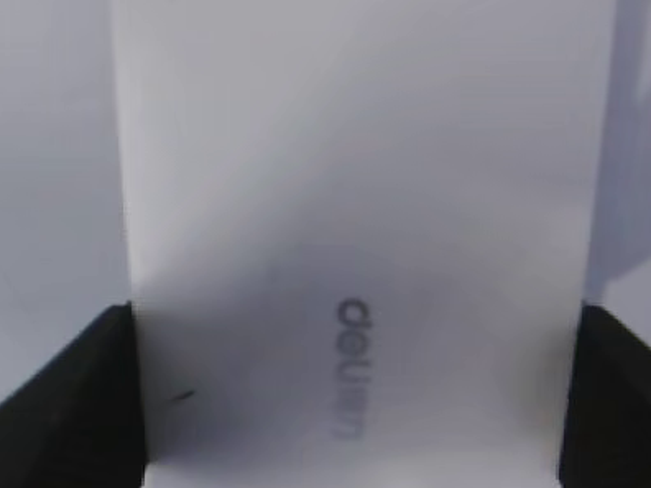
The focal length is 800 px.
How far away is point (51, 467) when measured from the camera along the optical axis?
8.6 centimetres

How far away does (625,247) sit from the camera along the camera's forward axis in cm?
13.4

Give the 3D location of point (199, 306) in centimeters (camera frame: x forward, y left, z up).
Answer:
(11.0, 1.7, -0.8)

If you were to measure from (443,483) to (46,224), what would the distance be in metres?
0.082

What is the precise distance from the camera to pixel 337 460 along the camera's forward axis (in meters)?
0.119

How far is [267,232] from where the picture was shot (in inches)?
4.13

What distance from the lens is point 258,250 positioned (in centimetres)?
10.6

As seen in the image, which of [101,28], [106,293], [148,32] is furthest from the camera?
[106,293]

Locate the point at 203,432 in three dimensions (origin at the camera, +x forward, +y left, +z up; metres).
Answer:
(0.118, 0.017, -0.027)

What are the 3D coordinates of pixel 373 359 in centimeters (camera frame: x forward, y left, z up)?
(11.2, -0.7, -1.6)

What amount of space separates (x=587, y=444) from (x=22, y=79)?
0.341 ft

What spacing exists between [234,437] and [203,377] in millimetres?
11

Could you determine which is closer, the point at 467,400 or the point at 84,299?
the point at 467,400

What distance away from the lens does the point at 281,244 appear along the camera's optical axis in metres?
0.105

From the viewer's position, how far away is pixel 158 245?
107mm

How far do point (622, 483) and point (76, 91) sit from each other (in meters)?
0.100

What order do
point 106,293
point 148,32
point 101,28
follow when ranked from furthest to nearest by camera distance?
point 106,293, point 101,28, point 148,32

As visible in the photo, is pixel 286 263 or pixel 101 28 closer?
pixel 286 263

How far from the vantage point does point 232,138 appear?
0.101 meters

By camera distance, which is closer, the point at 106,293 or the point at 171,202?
the point at 171,202

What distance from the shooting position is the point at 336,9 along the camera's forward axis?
9.4cm
